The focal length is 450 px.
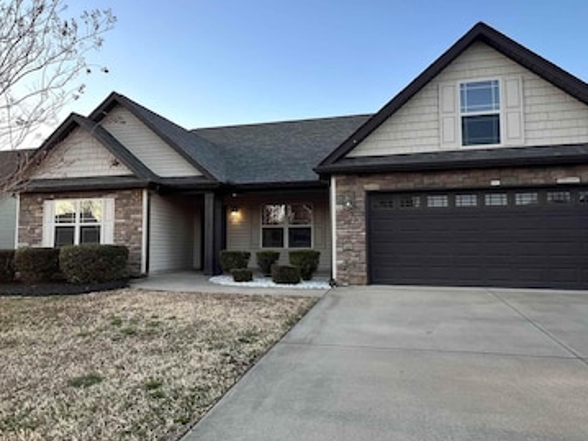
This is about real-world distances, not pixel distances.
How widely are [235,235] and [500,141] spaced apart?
9.08 meters

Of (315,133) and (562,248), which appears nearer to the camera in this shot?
(562,248)

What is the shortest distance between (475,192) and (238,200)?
8.11 meters

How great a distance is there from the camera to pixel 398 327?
6730mm

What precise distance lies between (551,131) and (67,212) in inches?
537

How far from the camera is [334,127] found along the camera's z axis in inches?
691

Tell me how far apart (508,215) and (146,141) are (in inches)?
429

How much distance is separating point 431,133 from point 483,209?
222cm

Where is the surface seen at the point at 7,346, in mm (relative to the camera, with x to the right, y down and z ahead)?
(-3749, 1639, 5766)

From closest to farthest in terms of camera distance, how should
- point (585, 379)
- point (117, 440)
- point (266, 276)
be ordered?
1. point (117, 440)
2. point (585, 379)
3. point (266, 276)

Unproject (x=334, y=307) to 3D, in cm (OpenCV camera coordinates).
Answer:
(73, 159, 838)

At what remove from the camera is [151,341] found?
5.90 meters

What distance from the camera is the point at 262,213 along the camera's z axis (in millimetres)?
15979

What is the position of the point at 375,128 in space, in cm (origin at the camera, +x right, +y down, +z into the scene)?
(206, -235, 1158)

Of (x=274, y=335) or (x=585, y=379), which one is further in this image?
(x=274, y=335)

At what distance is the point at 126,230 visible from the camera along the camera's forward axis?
13400 mm

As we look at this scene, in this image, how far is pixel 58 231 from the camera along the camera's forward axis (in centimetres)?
1393

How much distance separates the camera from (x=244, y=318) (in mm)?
7329

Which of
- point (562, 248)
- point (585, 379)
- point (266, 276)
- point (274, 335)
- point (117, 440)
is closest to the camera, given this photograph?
point (117, 440)

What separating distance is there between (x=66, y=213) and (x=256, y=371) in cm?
1164

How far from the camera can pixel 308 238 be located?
51.1 ft

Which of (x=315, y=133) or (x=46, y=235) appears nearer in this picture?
(x=46, y=235)

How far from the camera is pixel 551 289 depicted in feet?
34.4
